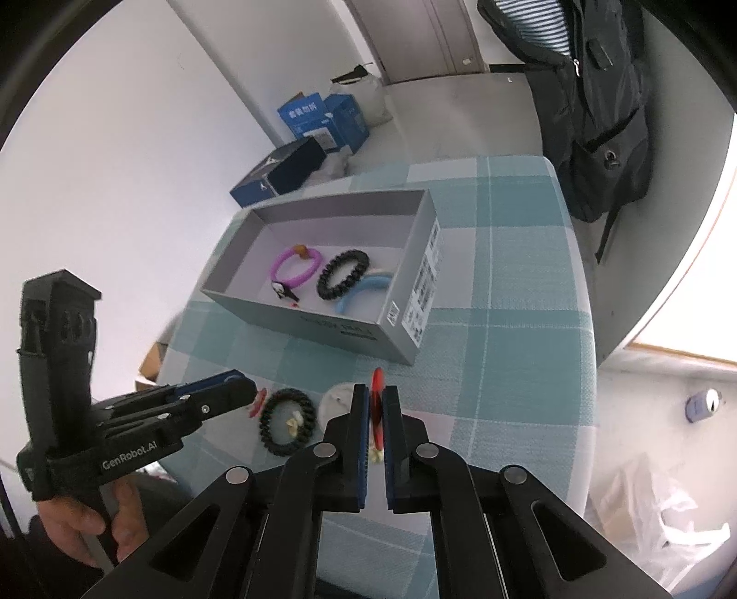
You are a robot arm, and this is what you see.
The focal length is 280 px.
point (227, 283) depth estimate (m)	0.238
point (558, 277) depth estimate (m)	0.164
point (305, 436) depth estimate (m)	0.180
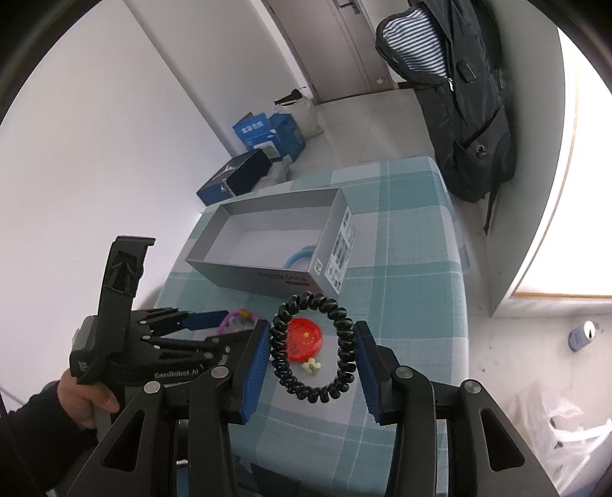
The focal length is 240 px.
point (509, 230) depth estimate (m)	0.365
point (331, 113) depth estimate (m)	1.751
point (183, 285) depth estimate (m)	0.341
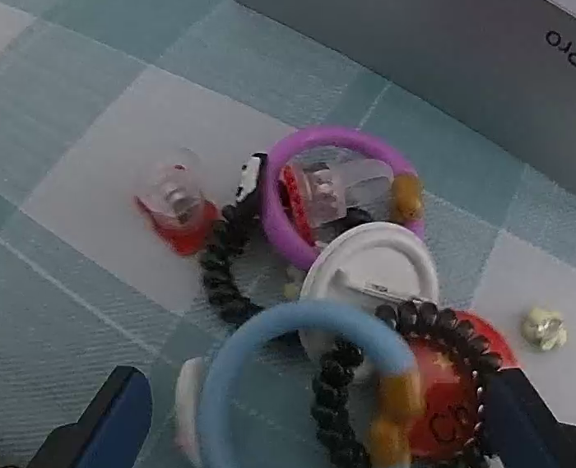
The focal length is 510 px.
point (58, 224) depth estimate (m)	0.151
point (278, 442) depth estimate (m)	0.123
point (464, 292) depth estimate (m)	0.142
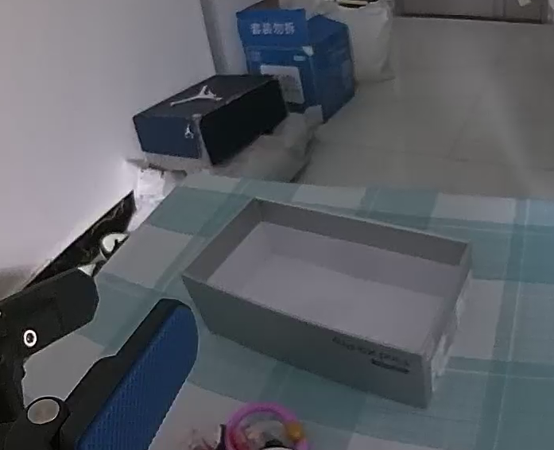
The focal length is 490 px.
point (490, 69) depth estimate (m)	1.666
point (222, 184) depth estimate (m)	0.545
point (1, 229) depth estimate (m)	1.004
